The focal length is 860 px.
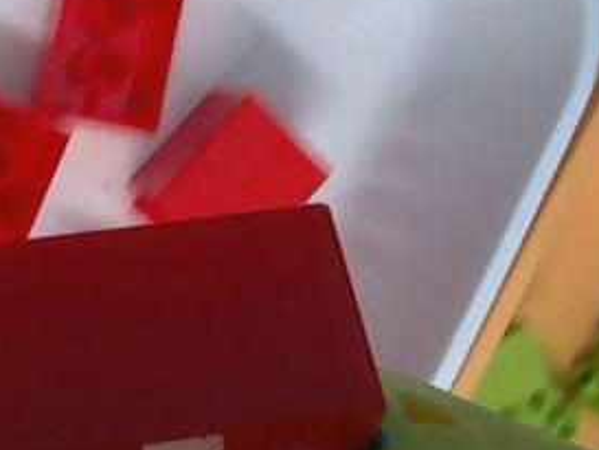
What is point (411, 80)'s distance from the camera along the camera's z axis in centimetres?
26.2

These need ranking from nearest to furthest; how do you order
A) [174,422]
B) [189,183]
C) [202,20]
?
[174,422]
[189,183]
[202,20]

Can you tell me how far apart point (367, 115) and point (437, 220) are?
0.04m

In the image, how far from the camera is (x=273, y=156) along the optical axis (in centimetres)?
22.4

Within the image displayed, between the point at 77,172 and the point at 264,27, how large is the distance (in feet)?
0.23

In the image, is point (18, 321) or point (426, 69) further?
point (426, 69)

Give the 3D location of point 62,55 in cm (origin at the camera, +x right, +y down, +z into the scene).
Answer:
(-5.9, -4.2, 20.7)

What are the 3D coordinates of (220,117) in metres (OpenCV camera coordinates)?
(-0.021, -0.028, 0.224)

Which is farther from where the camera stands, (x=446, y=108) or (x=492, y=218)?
(x=446, y=108)

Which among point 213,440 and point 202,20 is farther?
point 202,20

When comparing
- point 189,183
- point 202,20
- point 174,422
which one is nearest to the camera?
point 174,422

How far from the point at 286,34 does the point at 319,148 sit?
3.6cm

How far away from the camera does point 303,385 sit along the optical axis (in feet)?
0.22

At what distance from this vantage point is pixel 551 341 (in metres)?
0.31

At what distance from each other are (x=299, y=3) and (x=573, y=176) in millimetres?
89

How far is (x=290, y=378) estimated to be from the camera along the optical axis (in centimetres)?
6.6

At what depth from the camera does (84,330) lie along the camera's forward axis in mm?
66

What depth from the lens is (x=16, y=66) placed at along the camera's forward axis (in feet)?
0.73

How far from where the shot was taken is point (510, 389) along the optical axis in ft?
0.93

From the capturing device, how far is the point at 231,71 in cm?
24.6

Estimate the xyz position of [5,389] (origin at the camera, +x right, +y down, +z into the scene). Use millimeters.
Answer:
(-22, 12, 63)

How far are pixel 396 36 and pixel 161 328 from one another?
8.16 inches

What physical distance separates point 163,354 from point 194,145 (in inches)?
6.31
